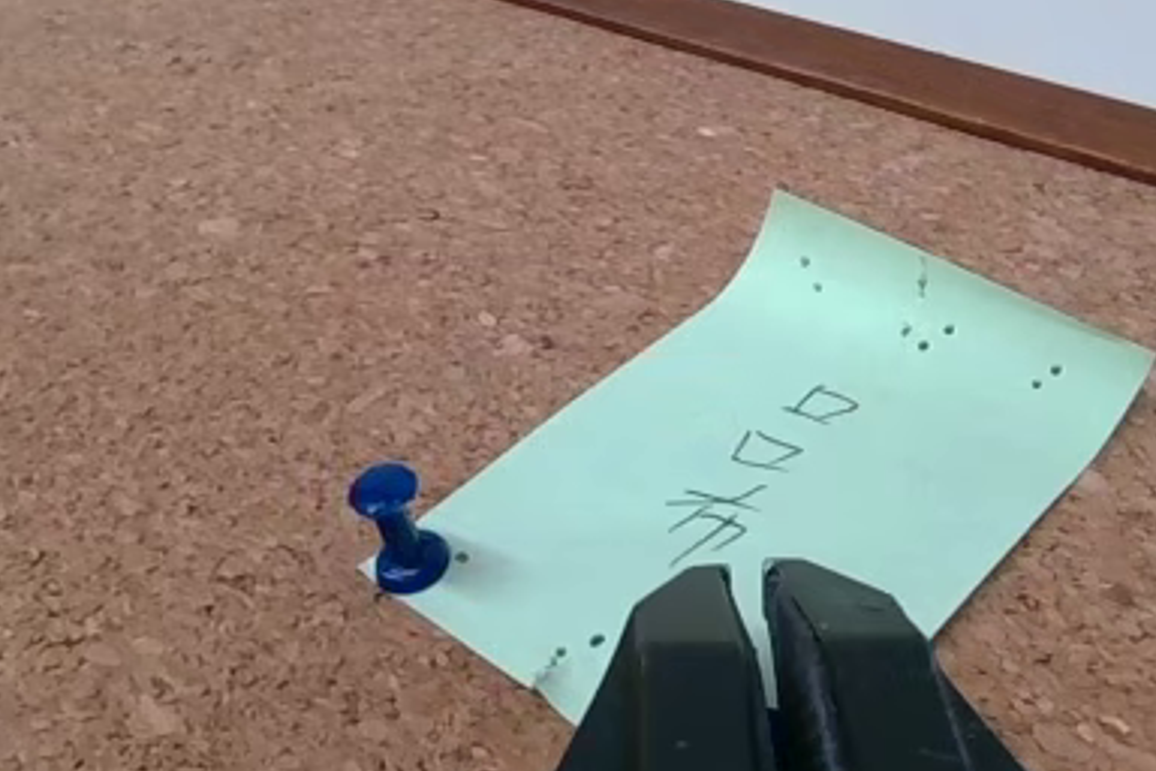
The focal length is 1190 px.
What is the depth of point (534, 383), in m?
0.143
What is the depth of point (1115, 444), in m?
0.132
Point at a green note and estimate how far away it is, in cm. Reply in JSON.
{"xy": [802, 462], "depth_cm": 13.1}
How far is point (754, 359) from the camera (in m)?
0.144
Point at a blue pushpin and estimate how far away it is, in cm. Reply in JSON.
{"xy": [398, 531], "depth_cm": 11.6}
